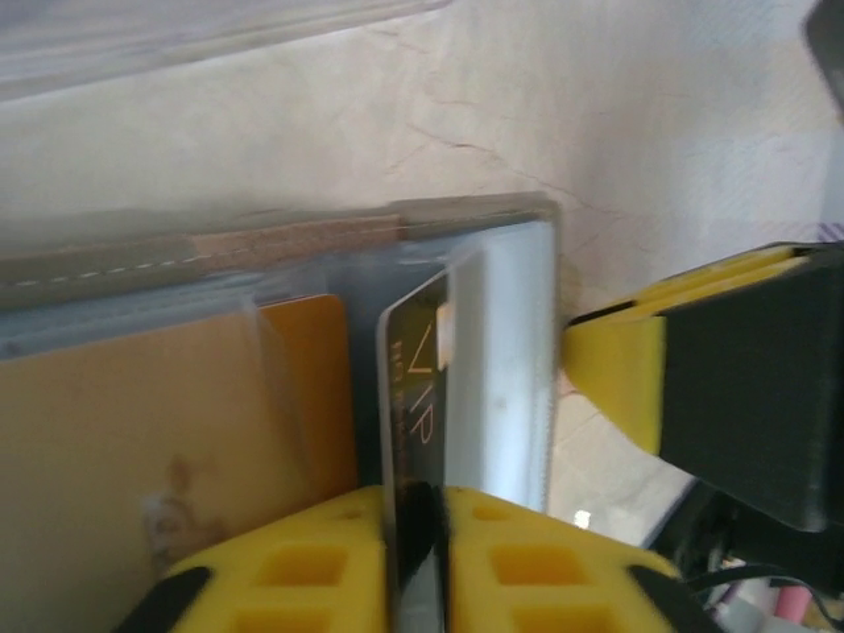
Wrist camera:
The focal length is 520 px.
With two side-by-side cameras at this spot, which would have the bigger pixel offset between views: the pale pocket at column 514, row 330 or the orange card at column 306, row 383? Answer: the orange card
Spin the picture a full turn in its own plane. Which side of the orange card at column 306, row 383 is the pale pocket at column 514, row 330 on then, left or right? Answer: right
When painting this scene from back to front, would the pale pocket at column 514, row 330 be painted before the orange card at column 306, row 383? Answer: yes
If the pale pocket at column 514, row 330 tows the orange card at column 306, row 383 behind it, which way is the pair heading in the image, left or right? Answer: right
